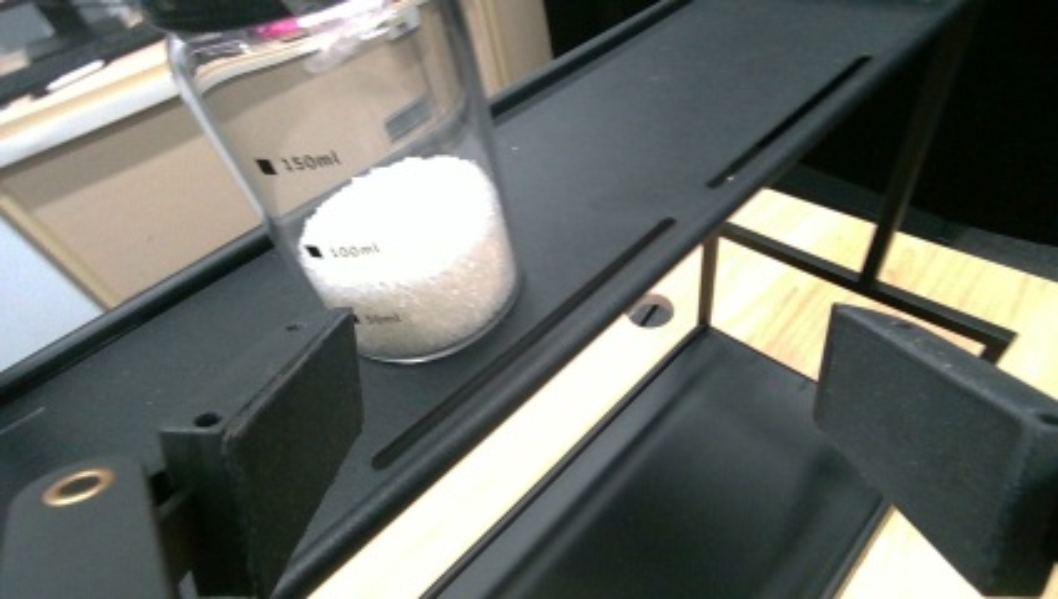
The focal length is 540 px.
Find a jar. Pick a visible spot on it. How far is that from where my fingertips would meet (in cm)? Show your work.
Where the fingertips would meet: pixel (575, 335), depth ≈ 11.4 cm
Jar: pixel (397, 235), depth ≈ 15.4 cm
Ahead = object depth − fingertip depth = 15.4 − 11.4 = 4.0 cm
Right of the fingertips ≈ -4.7 cm
Down from the fingertips ≈ -2.6 cm
Distance = √(ahead² + right² + down²) = √(4.0² + (-4.7)² + (-2.6)²) = 6.7 cm
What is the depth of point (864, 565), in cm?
32.6
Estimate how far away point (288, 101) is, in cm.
13.3
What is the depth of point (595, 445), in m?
0.413
